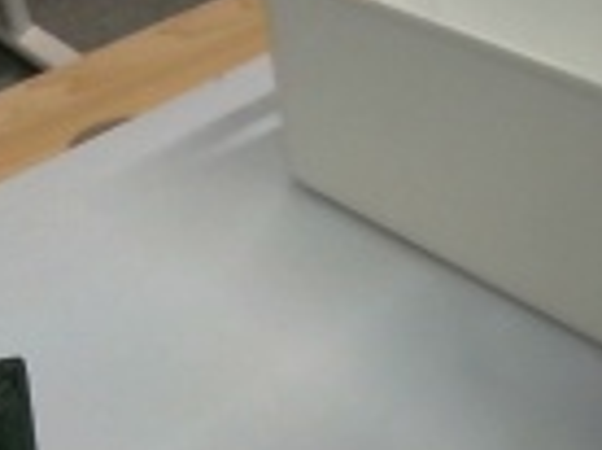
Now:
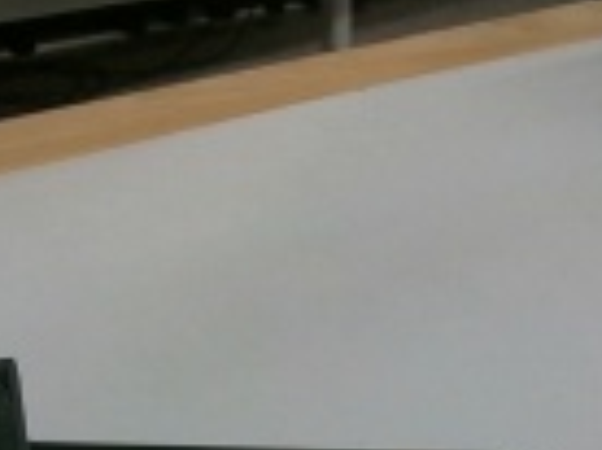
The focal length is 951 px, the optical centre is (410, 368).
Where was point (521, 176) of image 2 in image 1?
out of view
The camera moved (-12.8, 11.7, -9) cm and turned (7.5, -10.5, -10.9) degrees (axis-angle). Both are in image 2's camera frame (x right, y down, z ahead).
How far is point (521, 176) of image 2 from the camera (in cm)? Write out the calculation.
Match in image 1: out of view, so can't triangulate
Estimated depth ≈ 39.6 cm
